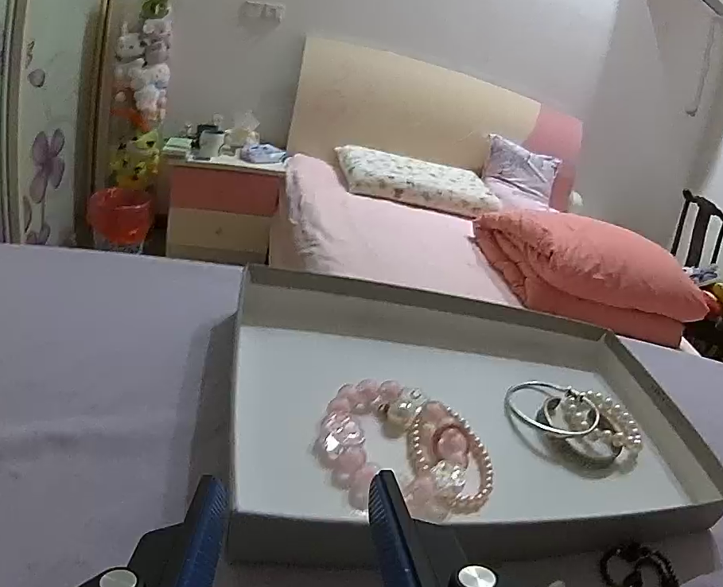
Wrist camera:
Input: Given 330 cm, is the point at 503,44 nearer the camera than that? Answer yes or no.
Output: yes
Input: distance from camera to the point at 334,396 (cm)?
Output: approximately 27.6 cm
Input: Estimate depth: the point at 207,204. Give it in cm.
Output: approximately 185.8 cm
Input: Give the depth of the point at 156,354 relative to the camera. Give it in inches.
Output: approximately 10.5 in
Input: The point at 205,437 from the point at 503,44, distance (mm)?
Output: approximately 2421 mm
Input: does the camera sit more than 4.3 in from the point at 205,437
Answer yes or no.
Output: yes
